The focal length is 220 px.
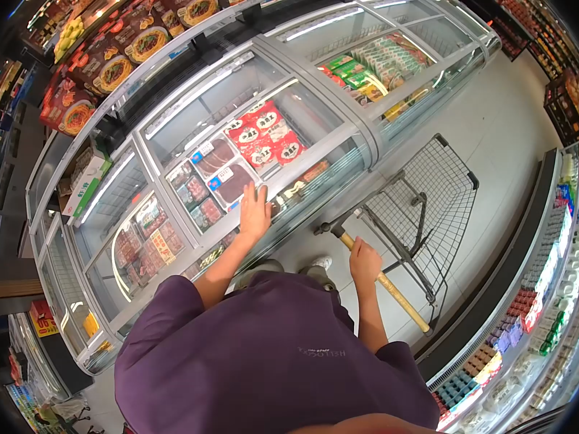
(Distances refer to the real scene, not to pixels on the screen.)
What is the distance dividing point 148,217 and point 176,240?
238mm

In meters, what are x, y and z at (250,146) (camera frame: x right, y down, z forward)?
(-0.195, -0.359, 1.071)

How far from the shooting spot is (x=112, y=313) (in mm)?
726

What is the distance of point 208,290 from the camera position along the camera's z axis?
436mm

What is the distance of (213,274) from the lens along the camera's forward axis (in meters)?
0.462

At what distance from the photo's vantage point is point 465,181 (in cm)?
90.8

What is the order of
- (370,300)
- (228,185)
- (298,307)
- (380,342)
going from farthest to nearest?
(228,185), (370,300), (380,342), (298,307)

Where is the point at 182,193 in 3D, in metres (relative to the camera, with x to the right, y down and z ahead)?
(-0.524, -0.114, 0.994)

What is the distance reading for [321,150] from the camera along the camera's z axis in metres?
0.731

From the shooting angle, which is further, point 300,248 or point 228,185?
point 300,248

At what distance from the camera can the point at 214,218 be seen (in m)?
0.977

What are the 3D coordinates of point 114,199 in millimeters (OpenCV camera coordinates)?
(-933, -90, 908)

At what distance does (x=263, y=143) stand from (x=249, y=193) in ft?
1.740

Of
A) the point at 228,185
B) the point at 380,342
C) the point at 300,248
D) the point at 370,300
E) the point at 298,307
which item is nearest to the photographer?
the point at 298,307

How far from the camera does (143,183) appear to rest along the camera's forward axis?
3.302 feet

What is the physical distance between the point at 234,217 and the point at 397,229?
0.862 m

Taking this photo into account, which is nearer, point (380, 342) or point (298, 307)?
point (298, 307)

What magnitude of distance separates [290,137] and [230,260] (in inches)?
31.18

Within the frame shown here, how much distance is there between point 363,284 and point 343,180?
0.490 meters

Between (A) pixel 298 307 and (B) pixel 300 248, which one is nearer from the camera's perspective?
(A) pixel 298 307

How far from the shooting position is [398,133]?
2.665 ft

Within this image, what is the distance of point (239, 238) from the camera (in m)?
0.546

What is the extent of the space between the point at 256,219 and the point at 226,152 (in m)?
0.583
